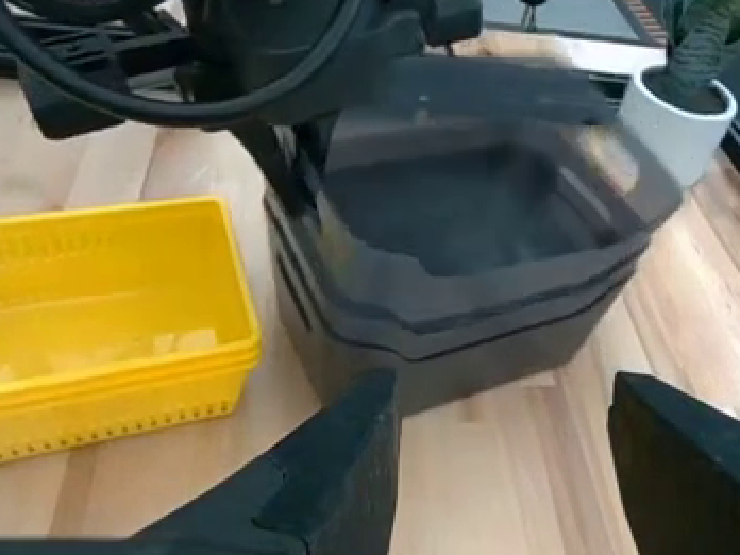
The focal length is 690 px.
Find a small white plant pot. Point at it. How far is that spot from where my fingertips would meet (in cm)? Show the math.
Where the fingertips would meet: pixel (516, 391), depth ≈ 10.9 cm
Small white plant pot: pixel (681, 135), depth ≈ 57.7 cm
Forward = object depth - fingertip depth = 57.7 - 10.9 = 46.8 cm
Right of the fingertips ≈ 18.4 cm
Down from the fingertips ≈ -13.5 cm
Distance = sqrt(forward^2 + right^2 + down^2) = sqrt(46.8^2 + 18.4^2 + (-13.5)^2) = 52.1 cm
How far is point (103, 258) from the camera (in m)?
0.386
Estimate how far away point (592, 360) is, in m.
0.455
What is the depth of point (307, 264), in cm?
32.7
